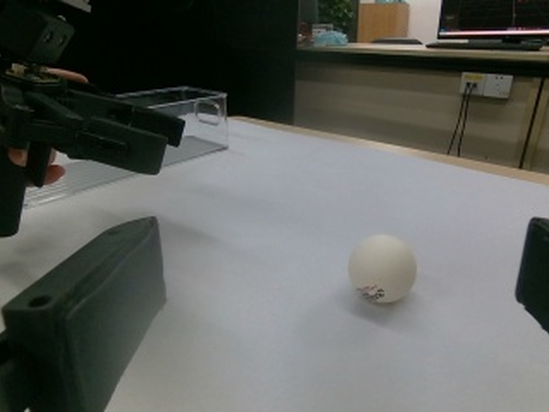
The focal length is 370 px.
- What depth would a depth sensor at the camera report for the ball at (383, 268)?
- about 202 mm
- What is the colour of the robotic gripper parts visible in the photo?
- The robotic gripper parts are black.
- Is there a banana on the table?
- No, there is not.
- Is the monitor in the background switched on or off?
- Switched on.
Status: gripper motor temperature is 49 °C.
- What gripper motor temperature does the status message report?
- The reported gripper motor temperature is 49 °C.
